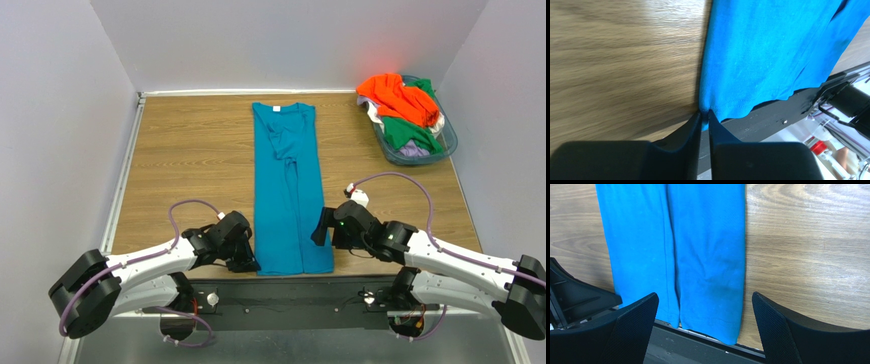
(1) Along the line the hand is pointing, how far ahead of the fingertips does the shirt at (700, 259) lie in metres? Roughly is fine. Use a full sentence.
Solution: The along-axis distance from the fingertips to the shirt at (700, 259) works out to 0.07 m.
